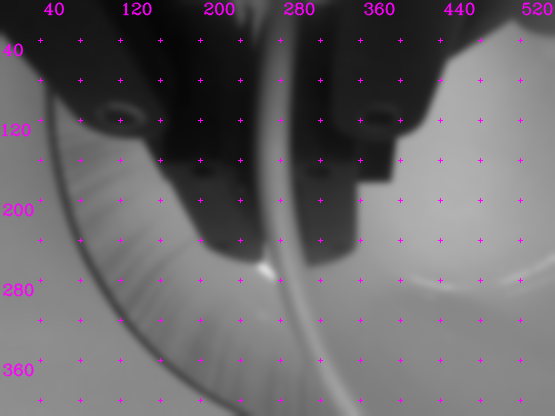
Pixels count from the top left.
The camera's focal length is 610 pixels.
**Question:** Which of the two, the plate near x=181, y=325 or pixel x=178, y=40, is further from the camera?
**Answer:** plate near x=181, y=325

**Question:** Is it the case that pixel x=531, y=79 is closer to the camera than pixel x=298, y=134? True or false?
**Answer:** false

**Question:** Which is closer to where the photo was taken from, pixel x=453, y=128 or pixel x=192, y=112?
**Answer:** pixel x=192, y=112

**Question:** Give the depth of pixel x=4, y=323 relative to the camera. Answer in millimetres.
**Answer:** 174

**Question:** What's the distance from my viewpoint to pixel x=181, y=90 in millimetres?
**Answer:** 76

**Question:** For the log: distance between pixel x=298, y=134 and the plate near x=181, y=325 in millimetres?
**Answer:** 96

